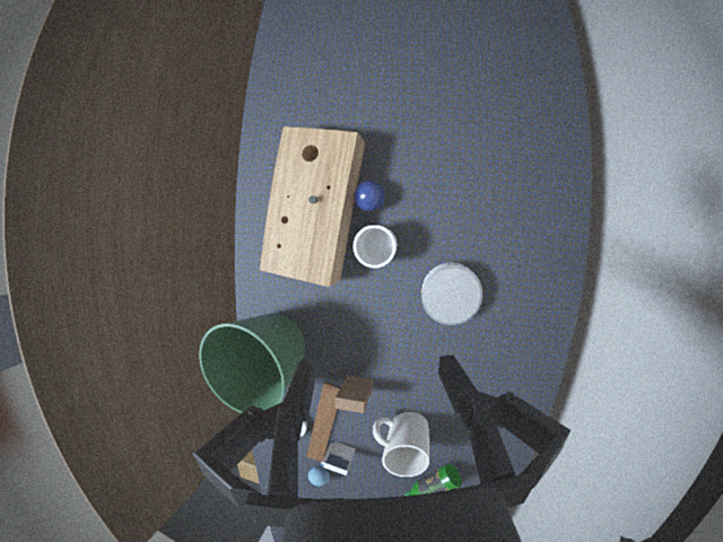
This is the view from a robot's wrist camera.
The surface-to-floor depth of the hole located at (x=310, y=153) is 0.032 m.
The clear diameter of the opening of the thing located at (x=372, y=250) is 0.049 m.
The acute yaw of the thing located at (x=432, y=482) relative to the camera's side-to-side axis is 46 degrees.
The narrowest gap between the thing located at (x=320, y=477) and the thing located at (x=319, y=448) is 0.011 m.
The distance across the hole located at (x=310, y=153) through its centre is 0.025 m.
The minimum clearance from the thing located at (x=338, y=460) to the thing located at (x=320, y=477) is 0.062 m.
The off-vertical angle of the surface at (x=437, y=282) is 89 degrees.
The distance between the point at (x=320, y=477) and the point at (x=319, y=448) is 0.061 m.
